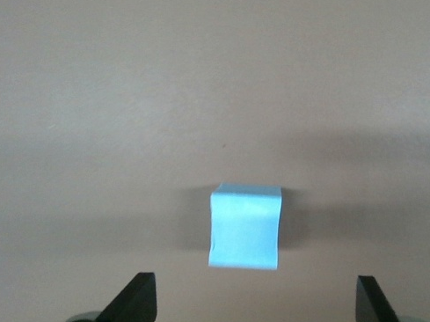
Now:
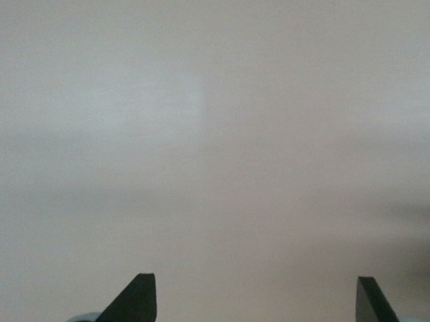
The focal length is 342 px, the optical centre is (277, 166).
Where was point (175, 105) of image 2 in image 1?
[252, 82]
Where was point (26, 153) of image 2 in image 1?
[16, 160]
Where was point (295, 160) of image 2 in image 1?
[428, 161]
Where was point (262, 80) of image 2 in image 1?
[382, 45]
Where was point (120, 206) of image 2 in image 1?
[166, 237]
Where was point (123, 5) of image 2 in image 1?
out of view
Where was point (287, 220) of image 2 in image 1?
[414, 247]
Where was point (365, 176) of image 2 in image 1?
out of view
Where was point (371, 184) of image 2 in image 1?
out of view
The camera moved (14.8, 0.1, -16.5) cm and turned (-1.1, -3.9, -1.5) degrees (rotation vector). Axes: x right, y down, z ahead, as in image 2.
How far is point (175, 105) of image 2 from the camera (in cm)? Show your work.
Match in image 1: (252, 82)
Lens distortion: small
Corrected for the turn = (252, 82) rotated by (1.1, 3.9, 1.5) degrees = (278, 75)
Disparity in x = 278 - 175 = 103 px
Pixels from centre = 278 - 277 = 1 px
Depth = (focal length * move right - pixels from centre * move ahead) / disparity = (342 * 14.8 - 1 * (-16.5)) / 103 = (5061.6 - (-16.5)) / 103 = 5078.1 / 103 = 49.3 cm
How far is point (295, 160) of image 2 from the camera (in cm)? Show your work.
Match in image 1: (428, 161)
Lens distortion: small
Corrected for the turn = (428, 161) rotated by (1.1, 3.9, 1.5) degrees = (457, 159)
Disparity in x = 457 - 295 = 162 px
Pixels from centre = 457 - 277 = 180 px
Depth = (focal length * move right - pixels from centre * move ahead) / disparity = (342 * 14.8 - 180 * (-16.5)) / 162 = (5061.6 - (-2970)) / 162 = 8031.6 / 162 = 49.6 cm
